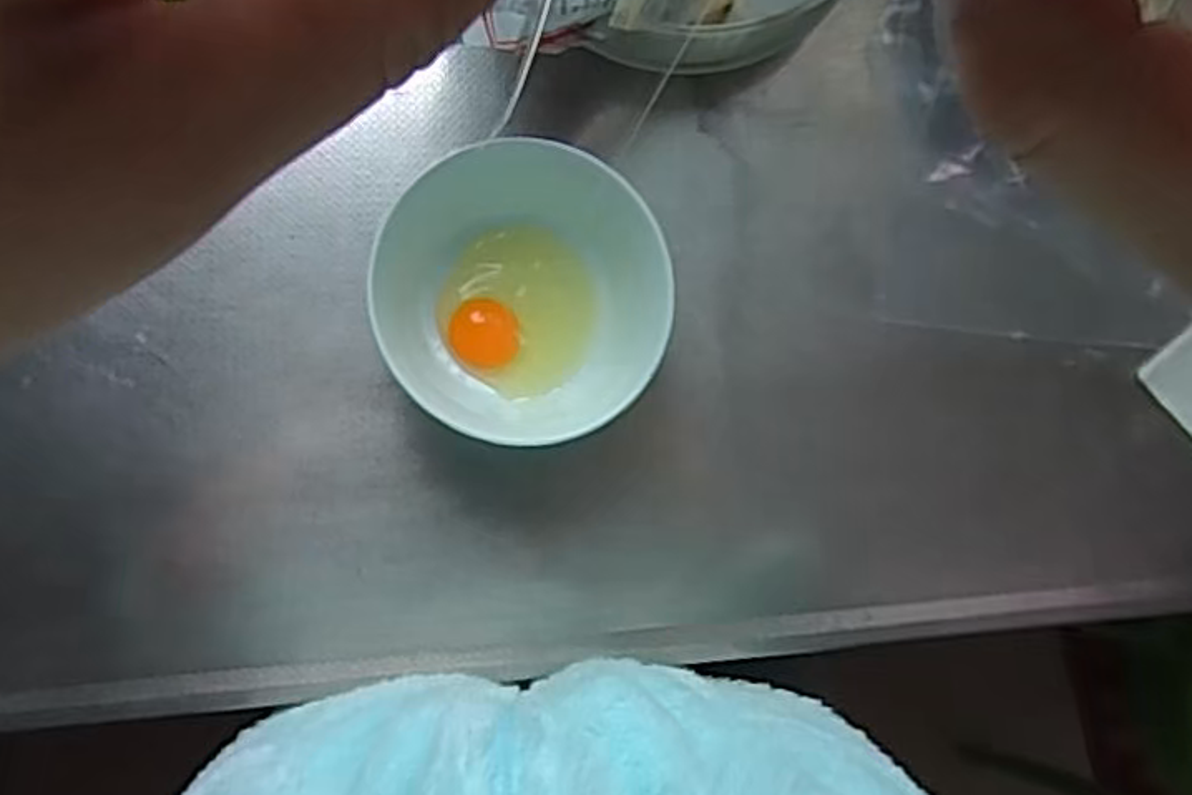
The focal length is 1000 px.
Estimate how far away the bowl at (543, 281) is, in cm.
53.8
